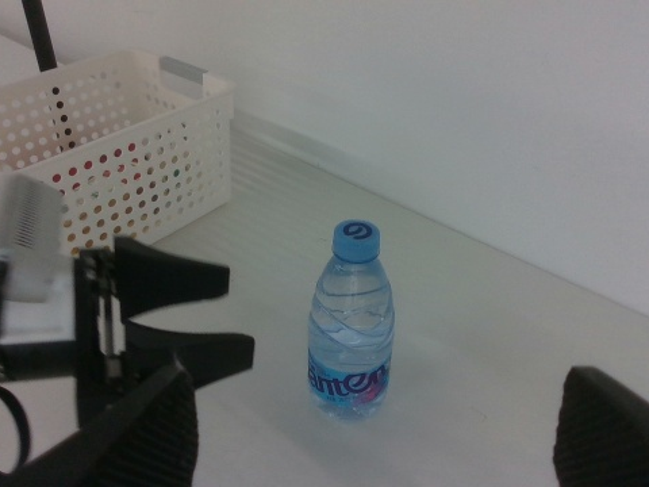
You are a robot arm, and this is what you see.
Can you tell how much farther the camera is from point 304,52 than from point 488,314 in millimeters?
approx. 148 mm
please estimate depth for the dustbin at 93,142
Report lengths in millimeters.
approx. 541 mm
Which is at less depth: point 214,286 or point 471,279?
point 214,286
